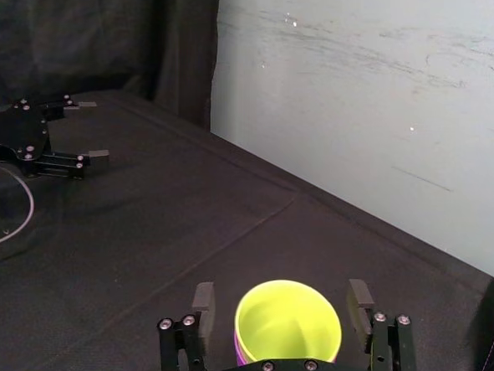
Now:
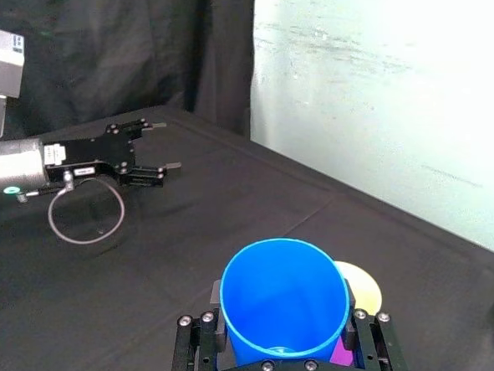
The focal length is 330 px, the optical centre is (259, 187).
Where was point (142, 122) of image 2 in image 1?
[66, 99]
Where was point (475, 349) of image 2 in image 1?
out of view
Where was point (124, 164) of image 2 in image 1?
[30, 149]
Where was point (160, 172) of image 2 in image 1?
[80, 161]
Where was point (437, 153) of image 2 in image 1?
[408, 154]
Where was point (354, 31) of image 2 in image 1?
[326, 18]
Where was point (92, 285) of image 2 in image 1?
out of view
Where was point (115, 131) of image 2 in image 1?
[25, 108]
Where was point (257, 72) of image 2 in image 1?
[223, 60]
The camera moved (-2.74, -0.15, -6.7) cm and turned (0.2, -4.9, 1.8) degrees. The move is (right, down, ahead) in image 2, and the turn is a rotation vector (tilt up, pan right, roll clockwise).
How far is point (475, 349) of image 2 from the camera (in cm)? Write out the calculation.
In image 1: out of view, so can't triangulate
Depth ≈ 31.9 cm
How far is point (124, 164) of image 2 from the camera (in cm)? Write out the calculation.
In image 1: (30, 149)
Lens distortion: small
Without the rotation = (30, 149) rotated by (-0.2, 4.9, -1.8) degrees = (69, 159)
Shift in x = 69 − 124 = -55 px
Pixels from centre = 69 − 259 = -190 px
Depth = (focal length × move right − pixels from centre × move ahead) ÷ shift = (330 × (-2.74) − (-190) × (-6.7)) ÷ (-55) = (-904.2 − 1273) ÷ (-55) = -2177.2 ÷ (-55) = 39.6 cm
